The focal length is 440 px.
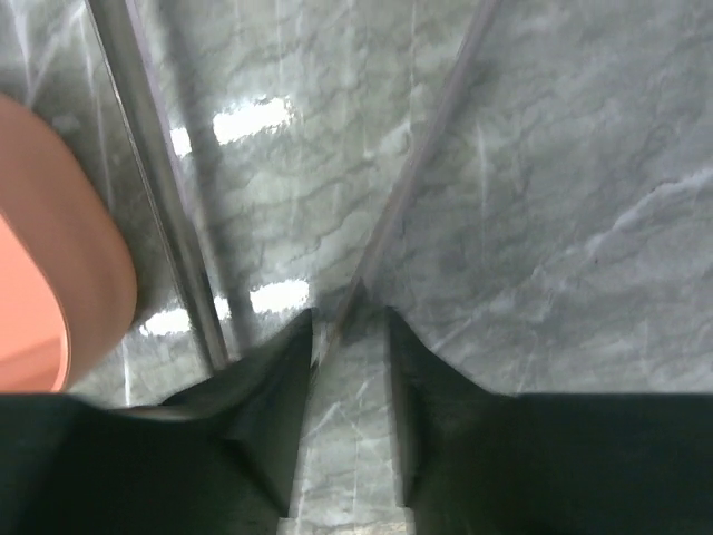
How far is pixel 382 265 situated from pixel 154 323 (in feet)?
0.289

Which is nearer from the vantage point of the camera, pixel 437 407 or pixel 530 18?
pixel 437 407

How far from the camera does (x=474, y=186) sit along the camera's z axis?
13.8 cm

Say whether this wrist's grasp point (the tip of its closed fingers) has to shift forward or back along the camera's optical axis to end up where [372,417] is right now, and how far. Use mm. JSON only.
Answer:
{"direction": "forward", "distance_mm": 20}

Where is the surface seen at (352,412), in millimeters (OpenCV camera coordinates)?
(-5, 57, 169)

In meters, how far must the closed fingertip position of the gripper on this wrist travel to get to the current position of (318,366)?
0.027

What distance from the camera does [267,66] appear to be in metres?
0.130

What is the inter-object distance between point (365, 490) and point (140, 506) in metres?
0.156

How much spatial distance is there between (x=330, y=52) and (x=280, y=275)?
0.073 metres

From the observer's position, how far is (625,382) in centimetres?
15.7

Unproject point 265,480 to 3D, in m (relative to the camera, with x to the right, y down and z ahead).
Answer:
(-0.018, 0.040, 0.081)

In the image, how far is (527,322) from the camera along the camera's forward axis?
152 millimetres

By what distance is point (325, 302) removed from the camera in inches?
6.08

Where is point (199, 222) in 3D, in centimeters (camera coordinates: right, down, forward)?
(-5.6, -1.4, 14.8)

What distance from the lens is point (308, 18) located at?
125 millimetres

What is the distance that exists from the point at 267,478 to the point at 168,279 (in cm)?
9.7

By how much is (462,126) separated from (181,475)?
0.381 ft

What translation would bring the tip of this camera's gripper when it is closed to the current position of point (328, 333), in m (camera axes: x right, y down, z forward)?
(-0.008, 0.006, 0.009)

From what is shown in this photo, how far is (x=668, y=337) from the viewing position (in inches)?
5.90

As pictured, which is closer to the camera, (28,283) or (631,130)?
(631,130)

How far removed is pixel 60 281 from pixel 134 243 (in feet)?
0.132

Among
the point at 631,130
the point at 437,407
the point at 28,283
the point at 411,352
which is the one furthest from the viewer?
the point at 28,283

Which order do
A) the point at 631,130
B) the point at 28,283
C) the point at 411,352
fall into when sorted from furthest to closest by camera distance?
the point at 28,283 → the point at 631,130 → the point at 411,352

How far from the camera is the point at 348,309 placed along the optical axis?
155 millimetres

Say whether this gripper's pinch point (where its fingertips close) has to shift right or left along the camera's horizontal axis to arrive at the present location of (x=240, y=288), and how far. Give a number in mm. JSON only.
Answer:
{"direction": "left", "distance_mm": 39}

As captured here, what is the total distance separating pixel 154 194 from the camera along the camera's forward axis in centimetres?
14.5

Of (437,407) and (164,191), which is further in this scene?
(164,191)
